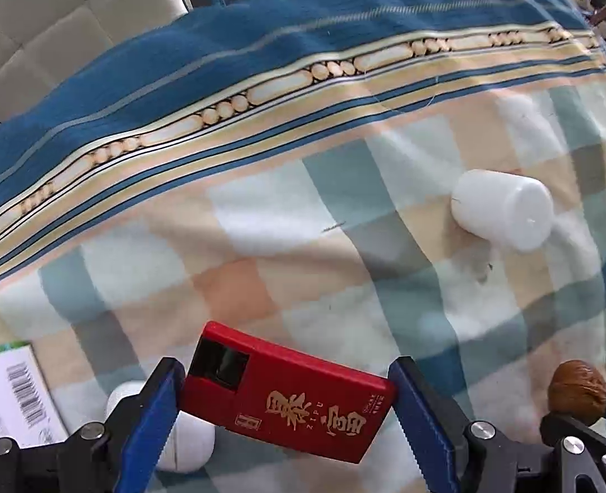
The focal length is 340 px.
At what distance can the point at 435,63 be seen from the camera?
0.140 meters

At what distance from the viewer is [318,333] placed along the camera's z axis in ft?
0.490

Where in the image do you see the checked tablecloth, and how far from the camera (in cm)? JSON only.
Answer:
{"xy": [339, 270], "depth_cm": 14.8}

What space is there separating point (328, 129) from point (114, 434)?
0.449ft

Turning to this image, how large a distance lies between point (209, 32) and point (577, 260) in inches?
9.17

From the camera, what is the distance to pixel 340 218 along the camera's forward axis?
0.484 feet

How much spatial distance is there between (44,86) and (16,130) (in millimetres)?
464

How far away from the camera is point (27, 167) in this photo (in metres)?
0.133

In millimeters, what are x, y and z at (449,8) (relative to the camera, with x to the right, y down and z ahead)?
(81, -131, 141)

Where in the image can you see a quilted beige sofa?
[21, 19]

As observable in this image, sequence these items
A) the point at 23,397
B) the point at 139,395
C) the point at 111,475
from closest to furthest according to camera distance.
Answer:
the point at 111,475, the point at 139,395, the point at 23,397

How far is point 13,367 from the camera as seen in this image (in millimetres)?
120

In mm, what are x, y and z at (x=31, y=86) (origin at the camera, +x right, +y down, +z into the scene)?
(-461, -290, 404)

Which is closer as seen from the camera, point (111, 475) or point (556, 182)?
point (111, 475)

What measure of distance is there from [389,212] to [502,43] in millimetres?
120

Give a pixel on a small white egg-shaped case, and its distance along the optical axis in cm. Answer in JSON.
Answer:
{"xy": [185, 440], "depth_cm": 13.0}

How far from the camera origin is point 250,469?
0.478ft

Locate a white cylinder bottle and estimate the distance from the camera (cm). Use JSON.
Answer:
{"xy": [503, 209], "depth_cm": 11.6}

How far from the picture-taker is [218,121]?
14.2cm

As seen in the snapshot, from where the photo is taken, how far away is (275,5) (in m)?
0.141

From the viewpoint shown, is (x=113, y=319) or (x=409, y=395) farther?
(x=113, y=319)
